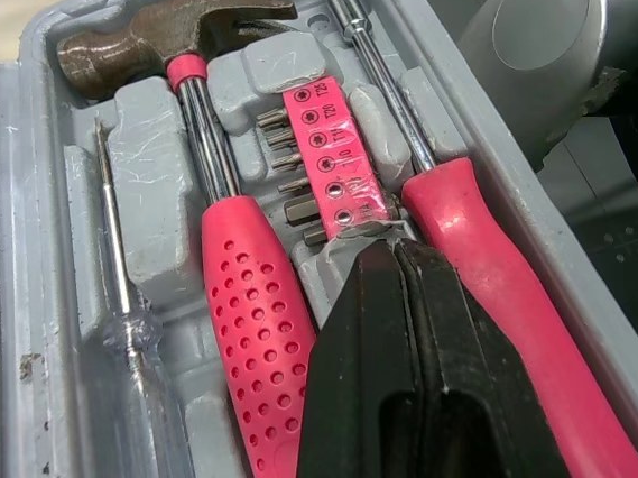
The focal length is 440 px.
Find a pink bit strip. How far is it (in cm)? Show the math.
Position in the image: (329, 153)
Edge pixels: (305, 166), (362, 145)
Apparent size = √((362 - 305)² + (166 - 145)²) = 61 px
Real size ≈ 1.4 cm
Distance = focal length · real size / apparent size = 440 · 1.4 / 61 = 10.1 cm
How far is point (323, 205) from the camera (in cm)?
10.1
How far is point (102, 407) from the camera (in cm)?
8.9
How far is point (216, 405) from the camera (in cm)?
9.5
